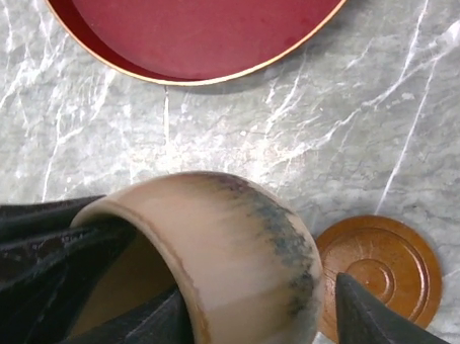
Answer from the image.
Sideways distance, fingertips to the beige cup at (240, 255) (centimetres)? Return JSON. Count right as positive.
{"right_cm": -0.8}
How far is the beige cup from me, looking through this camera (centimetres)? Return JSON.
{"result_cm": 12.9}
